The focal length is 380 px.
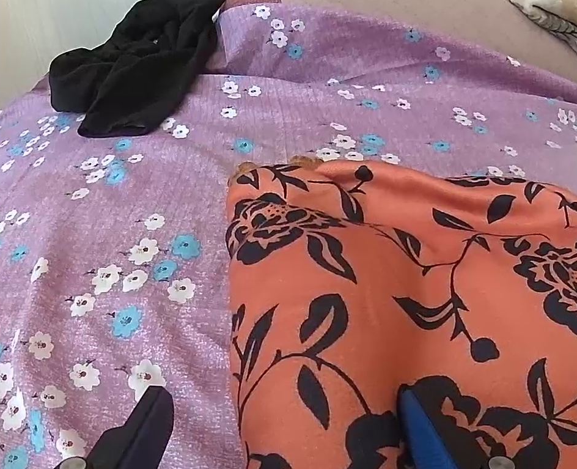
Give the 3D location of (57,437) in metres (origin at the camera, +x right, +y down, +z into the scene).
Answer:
(-0.114, 0.094, 0.138)

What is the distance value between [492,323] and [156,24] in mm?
683

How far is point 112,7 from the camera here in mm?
711

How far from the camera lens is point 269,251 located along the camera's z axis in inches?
6.71

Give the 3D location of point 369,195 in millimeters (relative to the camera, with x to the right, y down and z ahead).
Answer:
(52, -25, 237)

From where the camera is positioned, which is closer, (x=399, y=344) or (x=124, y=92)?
(x=399, y=344)

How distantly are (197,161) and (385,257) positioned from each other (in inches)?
9.67

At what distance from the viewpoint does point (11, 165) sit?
1.375ft

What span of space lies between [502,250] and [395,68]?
0.44 meters

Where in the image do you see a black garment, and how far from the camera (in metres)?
(139, 68), 0.456 metres

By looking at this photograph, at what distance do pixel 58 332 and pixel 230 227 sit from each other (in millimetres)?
130

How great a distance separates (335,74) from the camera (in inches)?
20.96

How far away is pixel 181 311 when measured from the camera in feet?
0.71

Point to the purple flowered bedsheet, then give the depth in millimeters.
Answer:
[40, 252], 261 millimeters

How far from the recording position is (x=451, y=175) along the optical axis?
332 mm

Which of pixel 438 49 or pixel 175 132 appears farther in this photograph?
pixel 438 49

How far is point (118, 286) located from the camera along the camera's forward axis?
0.23 meters

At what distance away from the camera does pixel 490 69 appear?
0.48 m

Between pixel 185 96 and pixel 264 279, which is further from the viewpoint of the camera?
pixel 185 96
